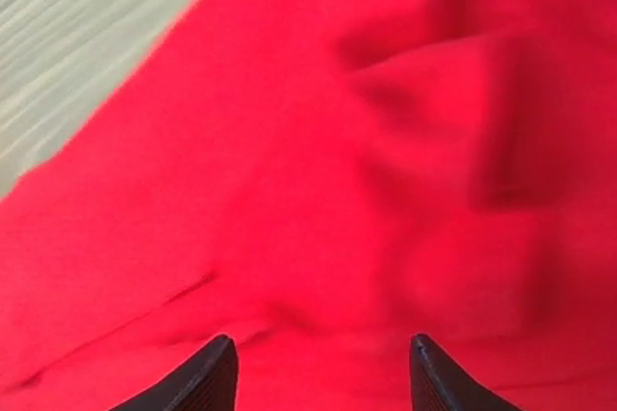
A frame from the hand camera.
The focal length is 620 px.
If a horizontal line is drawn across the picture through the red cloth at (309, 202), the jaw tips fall below it.
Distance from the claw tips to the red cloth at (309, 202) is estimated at 0.100 m.
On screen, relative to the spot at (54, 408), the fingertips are higher.
